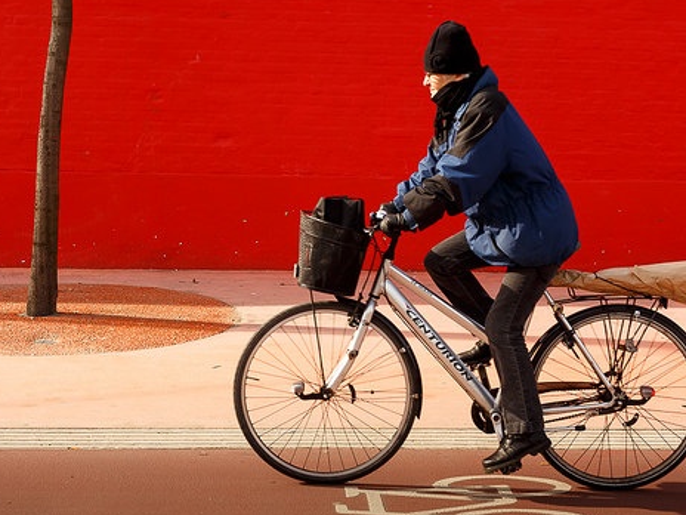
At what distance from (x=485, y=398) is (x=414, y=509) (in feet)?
2.20

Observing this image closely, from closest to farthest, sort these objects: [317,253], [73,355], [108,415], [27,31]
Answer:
[317,253] < [108,415] < [73,355] < [27,31]

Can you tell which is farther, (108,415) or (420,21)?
(420,21)

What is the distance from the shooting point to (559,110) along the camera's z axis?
25785 millimetres

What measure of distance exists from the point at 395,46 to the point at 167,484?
1349cm

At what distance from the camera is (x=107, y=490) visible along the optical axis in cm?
1211

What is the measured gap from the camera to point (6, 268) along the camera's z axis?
25.4m

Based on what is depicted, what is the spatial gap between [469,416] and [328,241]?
385 centimetres

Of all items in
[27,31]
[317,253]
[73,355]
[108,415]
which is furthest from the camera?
[27,31]

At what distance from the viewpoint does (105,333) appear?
19540mm

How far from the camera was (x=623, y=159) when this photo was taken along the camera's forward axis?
85.4ft

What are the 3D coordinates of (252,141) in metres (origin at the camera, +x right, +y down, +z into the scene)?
(-0.78, -1.00, 25.52)

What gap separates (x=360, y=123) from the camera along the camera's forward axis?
25.6 meters

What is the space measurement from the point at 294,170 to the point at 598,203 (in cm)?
268

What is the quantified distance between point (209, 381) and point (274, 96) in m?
8.94

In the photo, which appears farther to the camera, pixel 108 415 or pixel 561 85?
pixel 561 85

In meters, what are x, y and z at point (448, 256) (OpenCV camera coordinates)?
(0.43, 0.00, 12.12)

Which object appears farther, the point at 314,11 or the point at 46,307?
the point at 314,11

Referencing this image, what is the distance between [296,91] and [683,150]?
11.5 feet

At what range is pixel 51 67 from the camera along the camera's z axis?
2079 cm

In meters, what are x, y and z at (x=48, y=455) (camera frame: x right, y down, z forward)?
(-1.32, 0.88, 13.27)

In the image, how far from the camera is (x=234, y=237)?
83.9 ft

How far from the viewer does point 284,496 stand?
474 inches
